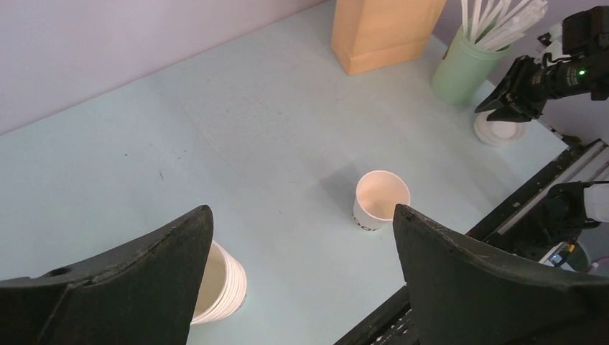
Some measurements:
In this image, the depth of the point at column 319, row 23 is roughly 841 mm.
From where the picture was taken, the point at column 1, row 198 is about 576 mm away.
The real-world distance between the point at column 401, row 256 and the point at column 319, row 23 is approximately 835 mm.
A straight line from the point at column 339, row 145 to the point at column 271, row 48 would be 329 mm long.
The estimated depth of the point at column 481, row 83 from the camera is 685 mm.
